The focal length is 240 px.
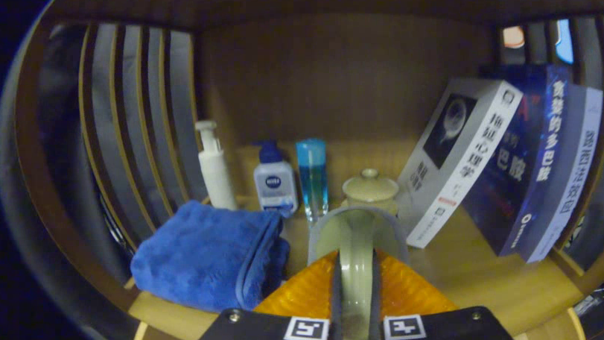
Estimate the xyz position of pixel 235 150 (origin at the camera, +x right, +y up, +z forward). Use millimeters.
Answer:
(-120, 39, 427)

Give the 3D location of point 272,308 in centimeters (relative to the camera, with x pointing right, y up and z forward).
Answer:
(-1.6, -6.6, 8.7)

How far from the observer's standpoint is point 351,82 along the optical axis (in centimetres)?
34.9

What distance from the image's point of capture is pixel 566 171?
0.429 ft

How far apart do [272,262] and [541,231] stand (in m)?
0.307

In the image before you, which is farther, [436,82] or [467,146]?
[436,82]

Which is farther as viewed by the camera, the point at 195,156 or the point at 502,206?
the point at 195,156

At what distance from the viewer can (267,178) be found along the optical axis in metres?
0.355

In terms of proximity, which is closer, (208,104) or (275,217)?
(275,217)

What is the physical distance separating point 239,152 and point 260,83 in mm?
140

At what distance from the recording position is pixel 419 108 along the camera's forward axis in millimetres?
348

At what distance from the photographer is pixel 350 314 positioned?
0.113m

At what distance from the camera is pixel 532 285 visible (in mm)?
150

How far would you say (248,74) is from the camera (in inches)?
14.40

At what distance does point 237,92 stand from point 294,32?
14.4cm

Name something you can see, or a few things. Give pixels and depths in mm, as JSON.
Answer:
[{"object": "leaning books", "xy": [509, 158], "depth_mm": 206}, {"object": "wooden countertop", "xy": [472, 277], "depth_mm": 200}, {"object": "folded blue towel", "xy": [207, 255], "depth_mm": 223}]

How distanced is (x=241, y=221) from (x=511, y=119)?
1.101 ft

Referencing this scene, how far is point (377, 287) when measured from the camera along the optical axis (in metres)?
0.100
